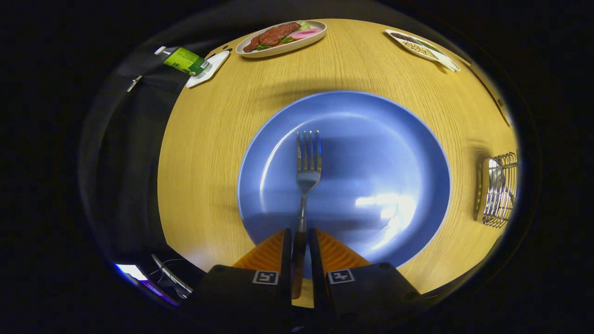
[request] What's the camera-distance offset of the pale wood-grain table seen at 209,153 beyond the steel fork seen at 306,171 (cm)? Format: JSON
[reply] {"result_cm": 5.4}
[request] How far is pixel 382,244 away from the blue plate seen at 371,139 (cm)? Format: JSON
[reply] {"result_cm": 11.8}
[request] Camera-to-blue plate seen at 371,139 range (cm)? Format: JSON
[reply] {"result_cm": 12.8}
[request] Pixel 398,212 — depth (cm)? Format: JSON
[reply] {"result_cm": 11.9}
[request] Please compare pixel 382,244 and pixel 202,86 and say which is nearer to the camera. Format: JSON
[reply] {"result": "pixel 382,244"}
